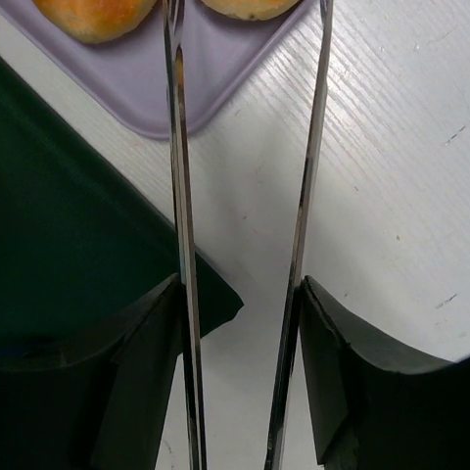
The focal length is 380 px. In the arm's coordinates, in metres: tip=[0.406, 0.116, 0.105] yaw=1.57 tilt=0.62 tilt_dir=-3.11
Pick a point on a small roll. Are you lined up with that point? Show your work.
Small roll: pixel (93, 22)
Where the gripper would land if lowered vertically: (251, 228)
Gap right in the picture ≈ -0.072 m
Gap up in the picture ≈ 0.106 m
Picture right, in the arm's axes = (cos(yaw), sin(yaw)) = (cos(1.57), sin(1.57)) = (0.001, 1.000)
Picture up, in the arm's axes = (-sin(yaw), cos(yaw)) = (-1.000, 0.001)
Move = gap right · picture right + gap up · picture up = -0.072 · (0.001, 1.000) + 0.106 · (-1.000, 0.001) = (-0.106, -0.072) m
Target = tip + move = (0.406, 0.116) + (-0.106, -0.072) = (0.300, 0.044) m
Distance to move = √((-0.106)² + (-0.072)²) = 0.128 m
Lined up (within 0.02 m)? 0.128 ≥ 0.02, so no
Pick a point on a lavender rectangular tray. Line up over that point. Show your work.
Lavender rectangular tray: pixel (121, 72)
Where the gripper would land if lowered vertically: (251, 228)
Gap right in the picture ≈ -0.071 m
Gap up in the picture ≈ 0.088 m
Picture right, in the arm's axes = (cos(yaw), sin(yaw)) = (cos(1.57), sin(1.57)) = (0.001, 1.000)
Picture up, in the arm's axes = (-sin(yaw), cos(yaw)) = (-1.000, 0.001)
Move = gap right · picture right + gap up · picture up = -0.071 · (0.001, 1.000) + 0.088 · (-1.000, 0.001) = (-0.088, -0.071) m
Target = tip + move = (0.406, 0.116) + (-0.088, -0.071) = (0.318, 0.045) m
Distance to move = √((-0.088)² + (-0.071)²) = 0.113 m
Lined up before the move (within 0.02 m)? 0.113 ≥ 0.02, so no
